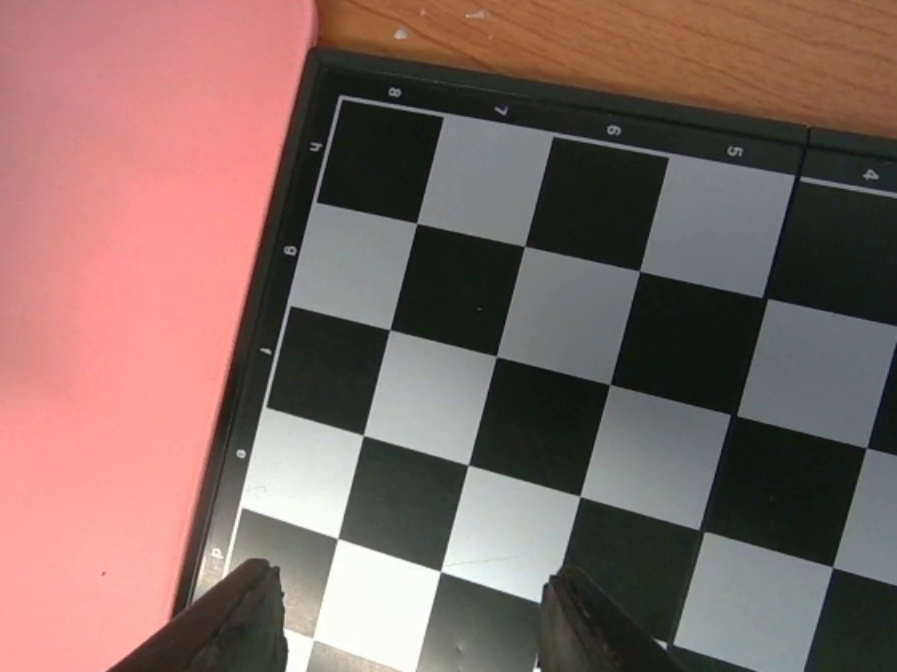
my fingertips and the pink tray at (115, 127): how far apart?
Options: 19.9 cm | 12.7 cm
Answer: 19.9 cm
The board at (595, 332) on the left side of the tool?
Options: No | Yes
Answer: No
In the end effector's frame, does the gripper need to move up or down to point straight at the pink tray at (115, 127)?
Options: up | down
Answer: up
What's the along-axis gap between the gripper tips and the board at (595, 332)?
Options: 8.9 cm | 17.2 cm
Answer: 8.9 cm
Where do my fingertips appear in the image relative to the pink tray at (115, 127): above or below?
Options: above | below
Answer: below
